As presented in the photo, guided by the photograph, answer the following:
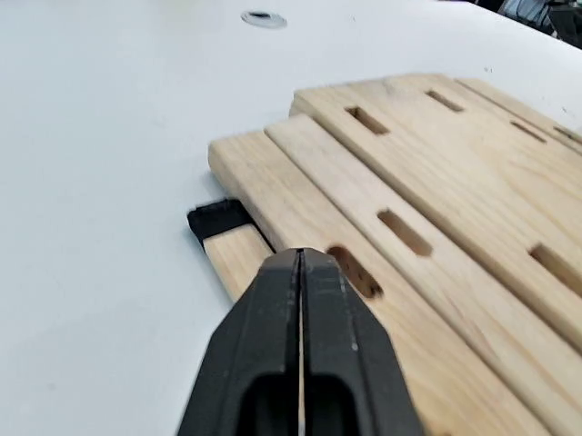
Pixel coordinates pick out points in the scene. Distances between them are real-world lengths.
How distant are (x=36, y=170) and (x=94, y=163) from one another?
27 mm

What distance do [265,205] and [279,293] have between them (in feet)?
0.21

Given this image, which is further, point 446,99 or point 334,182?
point 446,99

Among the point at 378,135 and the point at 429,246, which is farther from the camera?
the point at 378,135

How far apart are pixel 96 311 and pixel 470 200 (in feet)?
0.58

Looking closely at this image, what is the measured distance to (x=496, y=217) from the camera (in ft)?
0.44

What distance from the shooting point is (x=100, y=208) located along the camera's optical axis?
138 millimetres

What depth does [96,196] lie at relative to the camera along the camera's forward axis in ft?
0.47

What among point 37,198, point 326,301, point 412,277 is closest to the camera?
point 326,301

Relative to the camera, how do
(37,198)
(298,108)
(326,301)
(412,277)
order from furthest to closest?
1. (298,108)
2. (37,198)
3. (412,277)
4. (326,301)

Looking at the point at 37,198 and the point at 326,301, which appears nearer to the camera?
the point at 326,301

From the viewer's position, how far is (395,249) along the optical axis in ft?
0.39

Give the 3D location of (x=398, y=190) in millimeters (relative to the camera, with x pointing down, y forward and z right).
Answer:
(-25, 144, 53)

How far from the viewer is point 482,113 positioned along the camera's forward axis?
0.21 metres

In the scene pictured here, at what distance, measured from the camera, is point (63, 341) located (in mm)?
100

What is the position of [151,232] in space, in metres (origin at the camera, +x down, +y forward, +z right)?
(-0.003, 0.134, -0.071)

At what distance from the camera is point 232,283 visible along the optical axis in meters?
0.11

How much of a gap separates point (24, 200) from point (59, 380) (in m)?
0.10

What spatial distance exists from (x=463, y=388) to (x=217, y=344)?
0.255ft

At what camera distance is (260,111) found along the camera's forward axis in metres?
0.21

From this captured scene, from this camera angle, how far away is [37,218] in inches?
5.10

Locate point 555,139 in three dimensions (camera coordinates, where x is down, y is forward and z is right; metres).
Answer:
(-0.076, 0.209, 0.197)

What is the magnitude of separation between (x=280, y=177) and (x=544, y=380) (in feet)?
0.43
